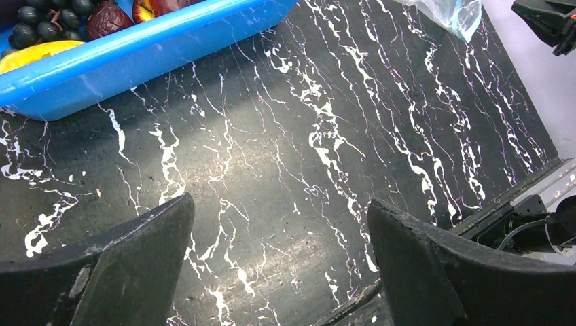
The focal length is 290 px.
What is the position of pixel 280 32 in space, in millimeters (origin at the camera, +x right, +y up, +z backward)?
(-4, 191, -419)

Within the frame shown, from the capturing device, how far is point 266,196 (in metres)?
0.36

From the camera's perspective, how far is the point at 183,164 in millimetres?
331

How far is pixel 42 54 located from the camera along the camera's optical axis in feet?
0.83

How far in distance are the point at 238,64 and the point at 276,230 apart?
21.8 cm

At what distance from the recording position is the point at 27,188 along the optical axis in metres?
0.28

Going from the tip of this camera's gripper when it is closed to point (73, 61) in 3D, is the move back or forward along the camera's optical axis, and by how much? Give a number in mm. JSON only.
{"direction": "forward", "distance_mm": 48}

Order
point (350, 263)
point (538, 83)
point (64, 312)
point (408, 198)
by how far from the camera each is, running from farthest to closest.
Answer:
point (538, 83) → point (408, 198) → point (350, 263) → point (64, 312)

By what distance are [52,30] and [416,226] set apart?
13.89 inches

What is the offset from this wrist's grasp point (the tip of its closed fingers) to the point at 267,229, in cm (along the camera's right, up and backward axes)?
(-1.6, -5.7, -20.0)

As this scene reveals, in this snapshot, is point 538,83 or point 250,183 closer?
point 250,183

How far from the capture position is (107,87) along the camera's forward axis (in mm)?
284

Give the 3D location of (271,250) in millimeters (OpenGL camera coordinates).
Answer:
(-13, -99, -345)

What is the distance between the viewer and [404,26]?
0.52 metres

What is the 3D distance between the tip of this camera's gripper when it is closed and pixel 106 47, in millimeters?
172

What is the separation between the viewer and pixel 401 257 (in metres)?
0.11

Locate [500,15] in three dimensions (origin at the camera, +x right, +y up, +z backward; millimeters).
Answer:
(478, 331, -637)

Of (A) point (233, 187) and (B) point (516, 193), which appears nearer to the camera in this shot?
(A) point (233, 187)

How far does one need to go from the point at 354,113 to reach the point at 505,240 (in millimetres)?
323

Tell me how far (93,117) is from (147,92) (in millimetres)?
62

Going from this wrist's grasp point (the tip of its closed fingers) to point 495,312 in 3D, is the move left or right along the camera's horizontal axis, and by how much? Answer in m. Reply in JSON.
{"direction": "right", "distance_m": 0.046}

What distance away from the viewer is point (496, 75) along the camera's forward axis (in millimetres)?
586

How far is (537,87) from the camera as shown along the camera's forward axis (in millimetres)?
616

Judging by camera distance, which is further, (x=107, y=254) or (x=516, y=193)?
(x=516, y=193)

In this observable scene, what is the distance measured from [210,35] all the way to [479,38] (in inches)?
22.33

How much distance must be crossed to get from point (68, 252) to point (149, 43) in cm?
19.6

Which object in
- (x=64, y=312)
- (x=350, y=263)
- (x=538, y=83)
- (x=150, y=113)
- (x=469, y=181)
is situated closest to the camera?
(x=64, y=312)
